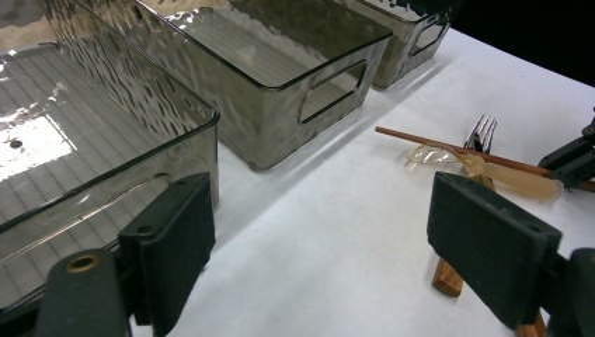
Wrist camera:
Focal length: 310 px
Prompt: What's the depth of pixel x=163, y=28 in this frame?
Response: 21.7 cm

Prompt: Distance of pixel x=219, y=249 relative to pixel x=473, y=118?
Response: 29.9 cm

Prompt: Checking: how far is pixel x=362, y=132 from my camera right now?
Response: 28.4 cm

Prompt: What's the distance from my viewpoint to pixel x=473, y=118?
Response: 33.1 cm

Prompt: Depth reading at pixel x=219, y=249?
Response: 18.7 cm

